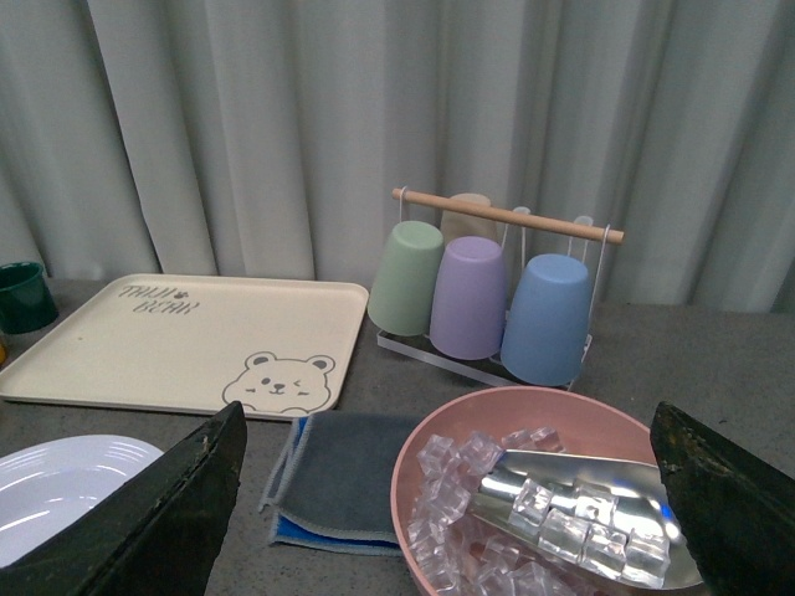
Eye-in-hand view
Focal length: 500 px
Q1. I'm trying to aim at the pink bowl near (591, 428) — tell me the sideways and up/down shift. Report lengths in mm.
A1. Right 141 millimetres, then down 205 millimetres

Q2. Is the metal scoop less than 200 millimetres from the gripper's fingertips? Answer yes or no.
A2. No

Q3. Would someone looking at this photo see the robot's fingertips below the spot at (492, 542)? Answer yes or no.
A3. No

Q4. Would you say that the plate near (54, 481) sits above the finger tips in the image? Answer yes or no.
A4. No

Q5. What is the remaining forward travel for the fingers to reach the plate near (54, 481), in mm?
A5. 204 millimetres

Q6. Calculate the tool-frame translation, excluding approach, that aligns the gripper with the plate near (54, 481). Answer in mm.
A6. Left 297 millimetres, then down 264 millimetres

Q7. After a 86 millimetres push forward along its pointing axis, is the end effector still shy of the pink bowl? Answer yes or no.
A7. Yes

